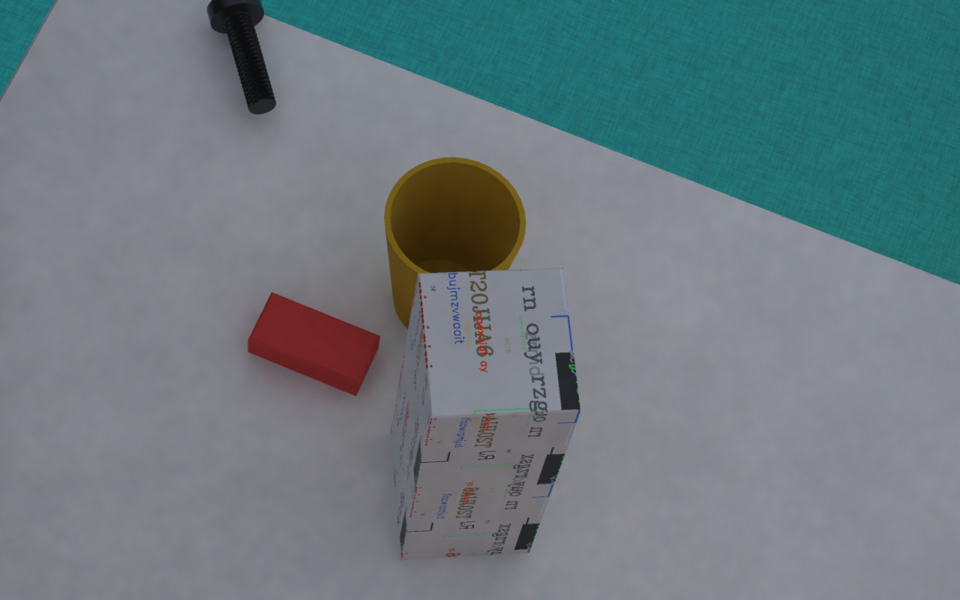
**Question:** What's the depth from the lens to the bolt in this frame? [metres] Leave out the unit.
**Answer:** 1.27

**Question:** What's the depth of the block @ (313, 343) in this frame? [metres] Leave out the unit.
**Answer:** 1.20

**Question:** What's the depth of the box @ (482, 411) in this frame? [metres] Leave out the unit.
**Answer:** 1.01

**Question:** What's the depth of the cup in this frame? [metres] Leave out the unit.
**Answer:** 1.22

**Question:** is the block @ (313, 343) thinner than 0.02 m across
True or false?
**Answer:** False

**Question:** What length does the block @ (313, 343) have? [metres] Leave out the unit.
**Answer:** 0.06

